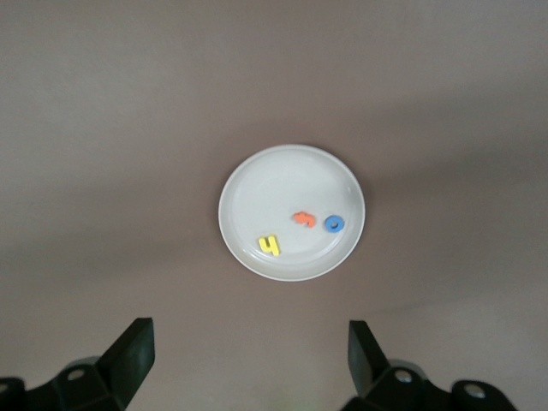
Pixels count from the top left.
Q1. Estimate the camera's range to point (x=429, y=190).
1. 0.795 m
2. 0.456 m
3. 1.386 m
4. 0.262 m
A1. 2

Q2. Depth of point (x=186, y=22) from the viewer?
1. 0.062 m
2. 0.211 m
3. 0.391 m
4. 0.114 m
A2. 3

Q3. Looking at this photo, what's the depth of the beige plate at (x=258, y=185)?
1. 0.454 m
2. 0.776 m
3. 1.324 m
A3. 1

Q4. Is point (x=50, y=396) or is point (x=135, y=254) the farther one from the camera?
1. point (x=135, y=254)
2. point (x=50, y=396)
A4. 1

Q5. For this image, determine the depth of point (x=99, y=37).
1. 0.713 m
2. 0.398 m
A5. 2

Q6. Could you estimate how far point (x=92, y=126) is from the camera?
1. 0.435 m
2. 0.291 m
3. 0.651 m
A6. 1

